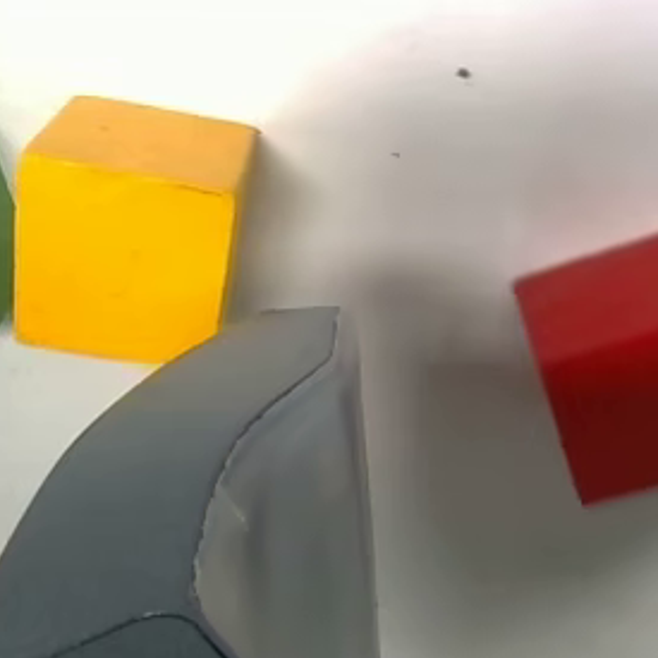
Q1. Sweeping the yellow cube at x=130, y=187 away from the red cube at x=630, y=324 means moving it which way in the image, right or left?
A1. Left.

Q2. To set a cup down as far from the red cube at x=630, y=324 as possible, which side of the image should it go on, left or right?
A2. Left.

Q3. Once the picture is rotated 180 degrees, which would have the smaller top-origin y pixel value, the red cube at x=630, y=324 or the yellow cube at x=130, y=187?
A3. The red cube.

